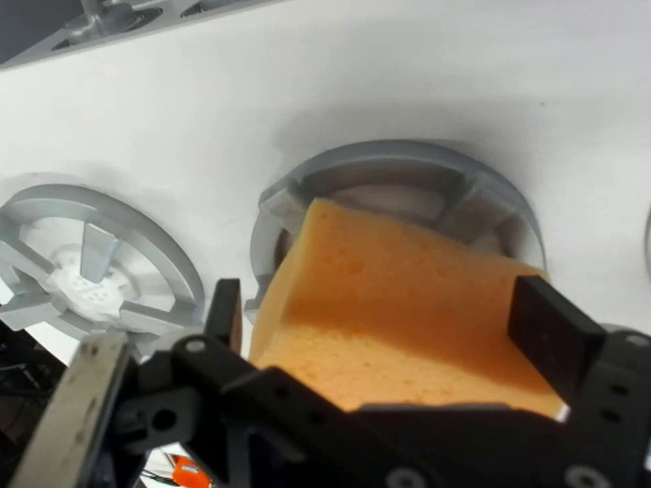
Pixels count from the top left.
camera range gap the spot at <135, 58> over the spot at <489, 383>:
43 mm.
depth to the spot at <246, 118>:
202 mm.
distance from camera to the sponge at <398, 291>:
161 mm.
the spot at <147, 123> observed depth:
212 mm.
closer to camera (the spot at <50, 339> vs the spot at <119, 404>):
The spot at <119, 404>.
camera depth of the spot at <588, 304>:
235 mm.
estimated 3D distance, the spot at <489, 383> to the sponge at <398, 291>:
38 mm.
